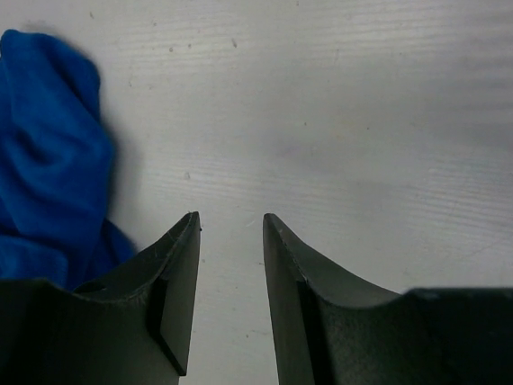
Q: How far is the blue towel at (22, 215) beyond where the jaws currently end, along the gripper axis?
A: about 2.1 inches
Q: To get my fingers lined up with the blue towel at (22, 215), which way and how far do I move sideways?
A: 5.7 inches to the left
